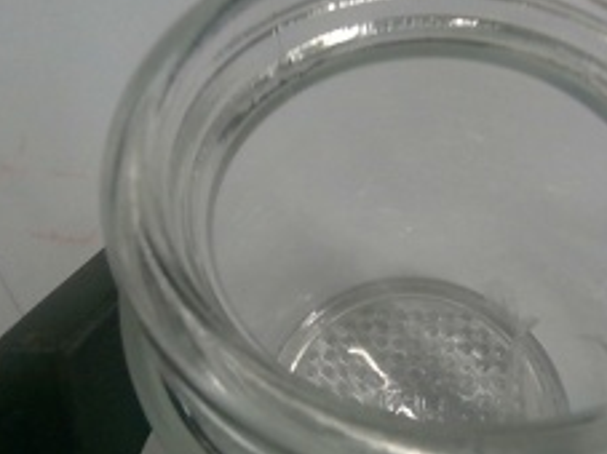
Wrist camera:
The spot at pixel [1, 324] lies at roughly 16 centimeters from the camera.
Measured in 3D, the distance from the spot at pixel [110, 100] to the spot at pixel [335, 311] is 11 centimeters.
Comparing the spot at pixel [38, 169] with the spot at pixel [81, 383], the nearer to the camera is the spot at pixel [81, 383].
